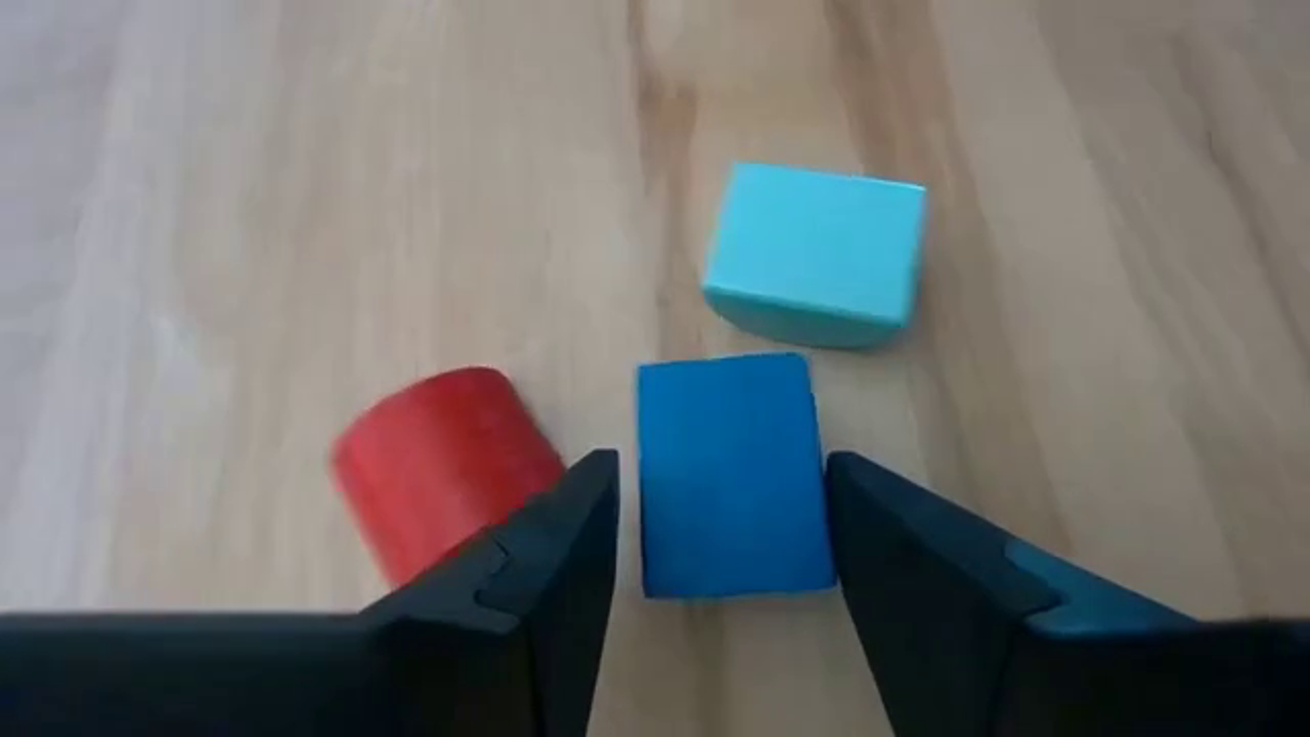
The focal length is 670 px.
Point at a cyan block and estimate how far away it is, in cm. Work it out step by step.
Pixel: (813, 250)
Opposite edges: (710, 244), (917, 272)
Span in pixels = sqrt((917 - 710)^2 + (272 - 244)^2) = 209 px
True span ≈ 3.7 cm
Distance from the camera = focal length * true span / span in pixels = 670 * 3.7 / 209 = 11.9 cm
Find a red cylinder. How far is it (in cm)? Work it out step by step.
Pixel: (439, 465)
Opposite edges: (355, 519), (525, 406)
Span in pixels = sqrt((525 - 355)^2 + (519 - 406)^2) = 204 px
True span ≈ 3.5 cm
Distance from the camera = focal length * true span / span in pixels = 670 * 3.5 / 204 = 11.5 cm
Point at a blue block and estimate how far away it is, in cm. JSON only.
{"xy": [731, 475], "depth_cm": 10.6}
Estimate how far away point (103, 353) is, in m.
0.15
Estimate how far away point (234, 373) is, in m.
0.14
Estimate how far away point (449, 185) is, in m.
0.15
